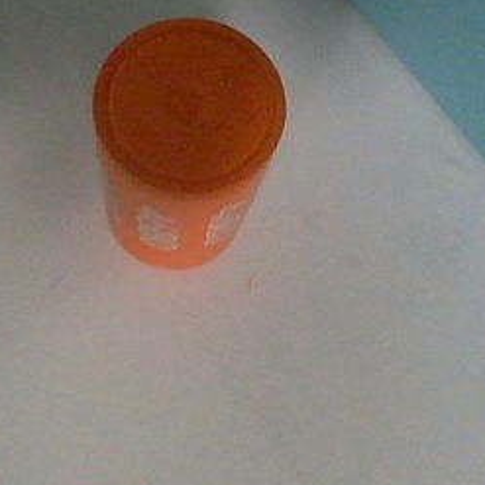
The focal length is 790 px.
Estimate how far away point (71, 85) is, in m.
0.266
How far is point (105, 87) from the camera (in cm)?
17.7
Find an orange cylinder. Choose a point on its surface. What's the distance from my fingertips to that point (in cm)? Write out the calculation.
Where the fingertips would meet: pixel (233, 356), depth ≈ 10.0 cm
Orange cylinder: pixel (191, 93), depth ≈ 17.8 cm
Forward = object depth − fingertip depth = 17.8 − 10.0 = 7.8 cm
Right of the fingertips ≈ -0.3 cm
Down from the fingertips ≈ -4.2 cm
Distance = √(forward² + right² + down²) = √(7.8² + (-0.3)² + (-4.2)²) = 8.9 cm
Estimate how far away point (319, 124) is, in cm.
26.9
